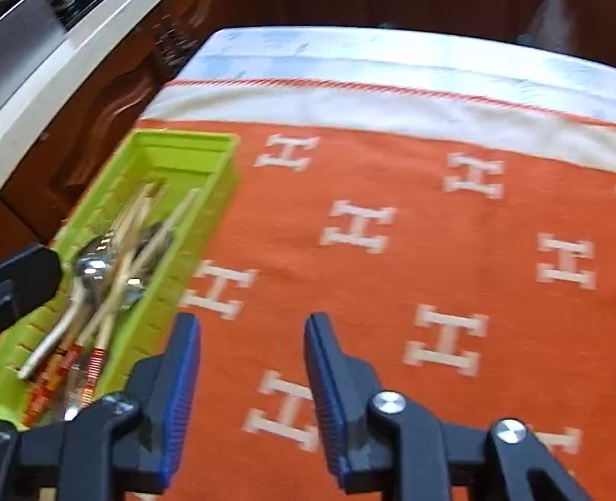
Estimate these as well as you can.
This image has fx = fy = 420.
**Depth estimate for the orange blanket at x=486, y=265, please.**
28.8 centimeters

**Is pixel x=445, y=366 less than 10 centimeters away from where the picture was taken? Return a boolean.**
false

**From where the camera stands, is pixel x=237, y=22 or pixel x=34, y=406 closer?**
pixel x=34, y=406

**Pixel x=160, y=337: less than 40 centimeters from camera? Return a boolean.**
true

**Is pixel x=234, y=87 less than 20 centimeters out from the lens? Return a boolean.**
false

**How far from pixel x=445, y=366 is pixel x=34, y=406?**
30.5 centimeters

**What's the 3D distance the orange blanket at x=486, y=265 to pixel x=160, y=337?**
24.8 centimeters

